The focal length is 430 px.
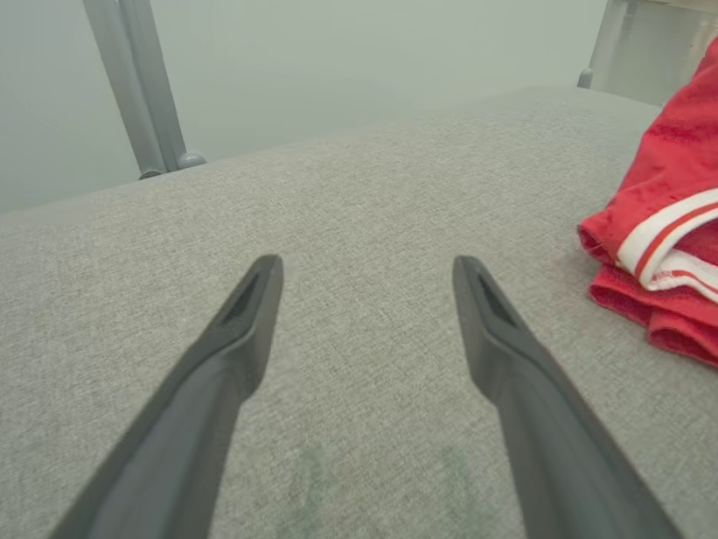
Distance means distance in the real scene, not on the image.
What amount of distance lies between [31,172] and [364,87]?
1.684ft

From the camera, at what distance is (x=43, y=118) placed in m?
0.51

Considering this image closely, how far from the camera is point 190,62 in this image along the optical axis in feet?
1.87

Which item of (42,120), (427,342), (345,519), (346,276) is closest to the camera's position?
(345,519)

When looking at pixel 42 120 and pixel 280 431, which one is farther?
pixel 42 120

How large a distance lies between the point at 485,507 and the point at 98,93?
0.62 m

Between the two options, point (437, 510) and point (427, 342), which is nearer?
point (437, 510)

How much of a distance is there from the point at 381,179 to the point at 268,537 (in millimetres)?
206

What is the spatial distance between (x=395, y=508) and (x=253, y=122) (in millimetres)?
649

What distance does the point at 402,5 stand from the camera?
677mm

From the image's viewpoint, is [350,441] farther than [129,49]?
No

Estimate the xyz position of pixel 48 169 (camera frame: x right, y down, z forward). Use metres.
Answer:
(-0.403, -0.130, 0.538)

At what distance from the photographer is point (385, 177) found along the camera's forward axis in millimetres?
277

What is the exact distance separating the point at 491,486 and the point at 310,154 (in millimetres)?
228

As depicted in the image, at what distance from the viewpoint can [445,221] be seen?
0.24m

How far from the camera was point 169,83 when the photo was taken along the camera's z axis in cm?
56.9

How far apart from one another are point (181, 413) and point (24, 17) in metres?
0.58

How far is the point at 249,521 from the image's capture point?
0.396ft

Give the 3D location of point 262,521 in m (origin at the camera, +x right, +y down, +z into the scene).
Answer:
(-0.027, 0.070, 0.121)

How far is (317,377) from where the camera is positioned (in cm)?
15.6

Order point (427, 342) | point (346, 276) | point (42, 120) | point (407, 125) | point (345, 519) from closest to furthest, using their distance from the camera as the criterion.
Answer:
point (345, 519) < point (427, 342) < point (346, 276) < point (407, 125) < point (42, 120)

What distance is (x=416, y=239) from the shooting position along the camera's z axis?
0.23m

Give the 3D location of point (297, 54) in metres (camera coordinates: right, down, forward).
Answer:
(-0.094, -0.331, 0.640)
